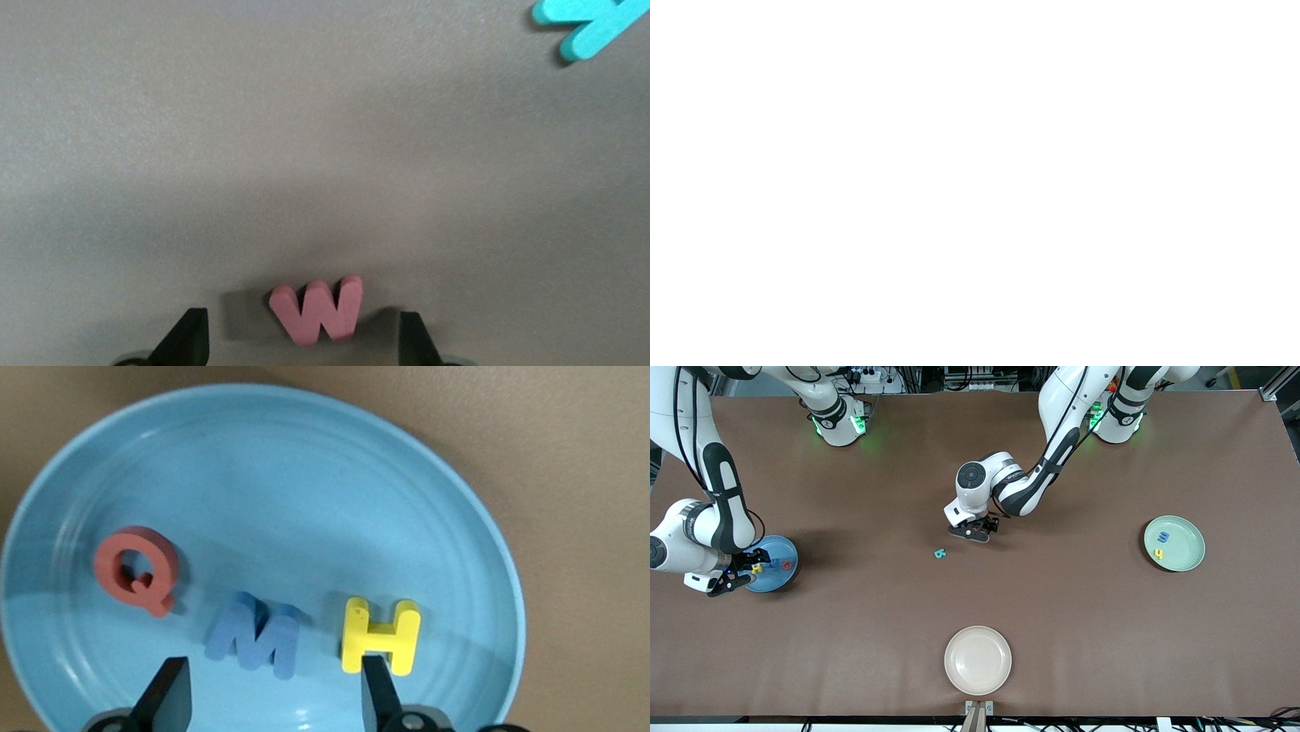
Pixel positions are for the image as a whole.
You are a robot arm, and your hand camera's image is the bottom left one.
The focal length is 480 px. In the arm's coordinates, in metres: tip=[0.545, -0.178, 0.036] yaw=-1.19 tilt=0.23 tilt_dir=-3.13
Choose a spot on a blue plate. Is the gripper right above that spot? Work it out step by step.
Blue plate: at (279, 464)
Spot straight below the gripper: (283, 632)
Gap right in the image: about -0.001 m
Gap up in the image: about 0.066 m
Image right, in the arm's axes = (cos(yaw), sin(yaw)) = (cos(-1.19), sin(-1.19)) = (0.372, -0.928)
Image up, in the arm's axes = (-sin(yaw), cos(yaw)) = (0.928, 0.372)
Move = gap right * image right + gap up * image up = -0.001 * (0.372, -0.928) + 0.066 * (0.928, 0.372) = (0.061, 0.025) m
Goal = tip + move = (0.545, -0.178) + (0.061, 0.025) = (0.606, -0.153) m
Distance to move = sqrt(0.061^2 + 0.025^2) = 0.066 m
Lined up (within 0.02 m)? 0.066 >= 0.02, so no
